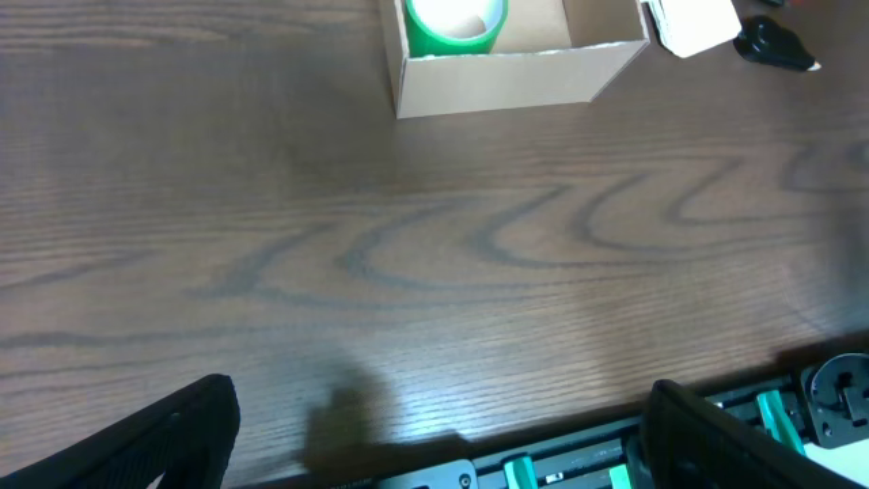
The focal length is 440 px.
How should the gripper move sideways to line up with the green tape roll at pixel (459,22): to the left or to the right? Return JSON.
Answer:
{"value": "right"}
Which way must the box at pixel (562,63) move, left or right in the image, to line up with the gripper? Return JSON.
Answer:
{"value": "left"}
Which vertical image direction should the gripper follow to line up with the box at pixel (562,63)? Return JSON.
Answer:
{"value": "up"}
